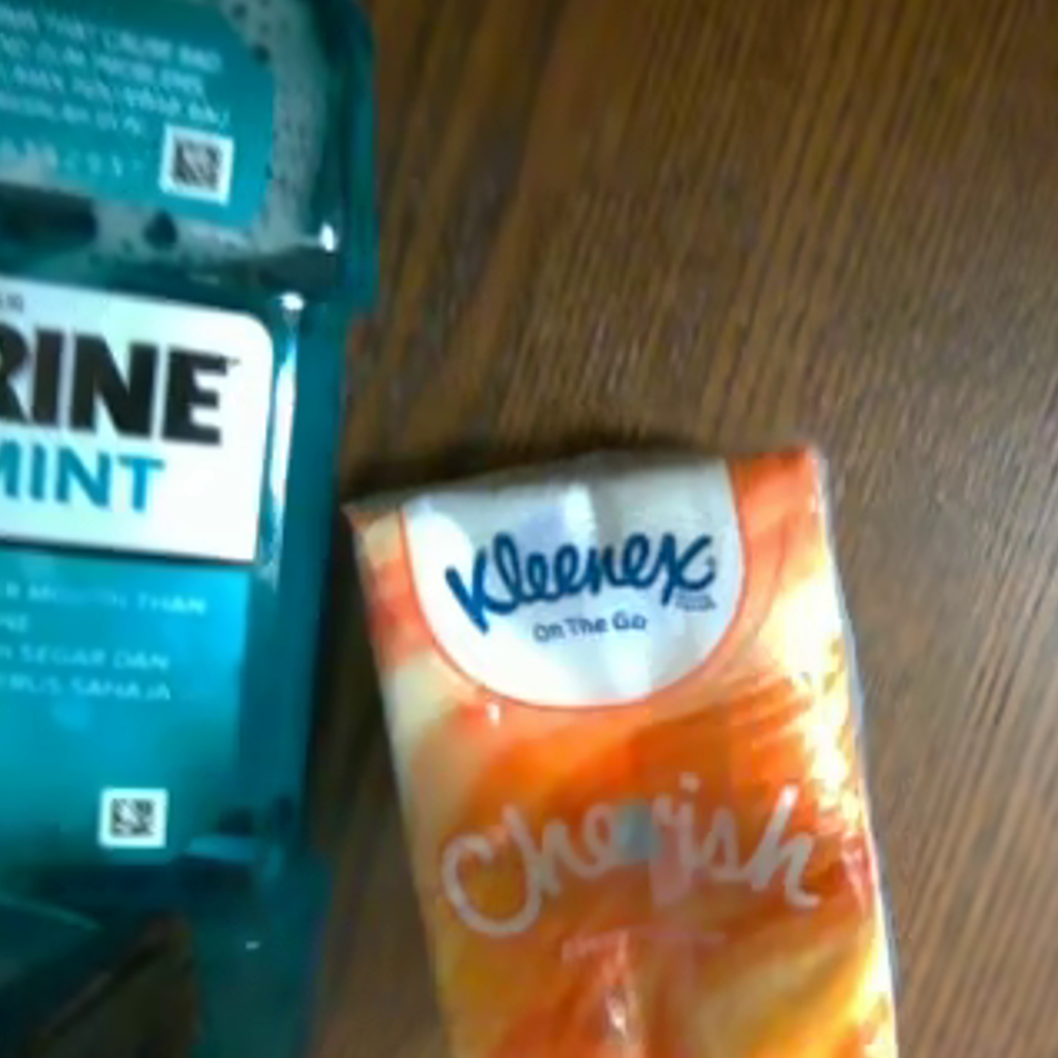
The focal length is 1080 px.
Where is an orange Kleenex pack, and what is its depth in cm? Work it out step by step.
Location: (613, 640)
Edges: (408, 833), (861, 758)
Span in the image = √((861 - 408)² + (833 - 758)²) = 459 px
Real span ≈ 5.0 cm
Depth = focal length × real span / span in the image = 1080 × 5.0 / 459 = 11.8 cm
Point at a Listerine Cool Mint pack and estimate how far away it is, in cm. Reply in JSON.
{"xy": [4, 191], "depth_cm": 10.0}
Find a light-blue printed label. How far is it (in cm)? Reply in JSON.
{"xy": [88, 91], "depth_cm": 9.9}
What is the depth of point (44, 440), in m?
0.103
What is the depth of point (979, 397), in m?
0.144
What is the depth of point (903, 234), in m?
0.141
